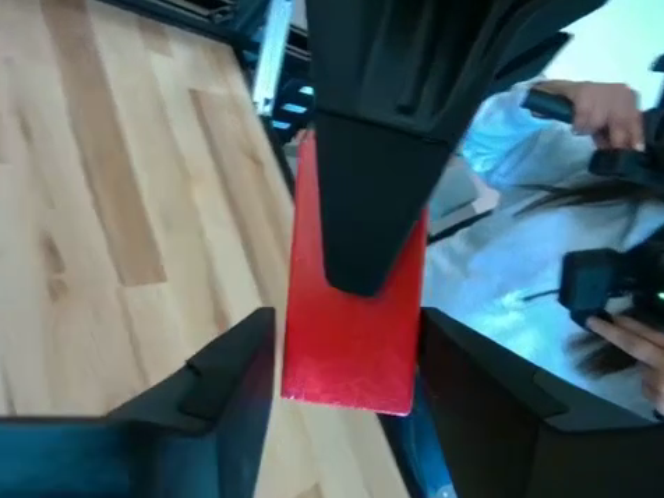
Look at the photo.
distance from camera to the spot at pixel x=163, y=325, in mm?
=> 338
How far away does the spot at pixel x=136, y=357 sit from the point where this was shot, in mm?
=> 312
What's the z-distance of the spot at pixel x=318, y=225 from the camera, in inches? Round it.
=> 4
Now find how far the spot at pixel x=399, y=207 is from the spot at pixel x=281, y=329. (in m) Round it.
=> 0.34
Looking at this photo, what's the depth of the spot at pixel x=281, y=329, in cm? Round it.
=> 42
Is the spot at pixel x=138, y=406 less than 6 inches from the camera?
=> yes
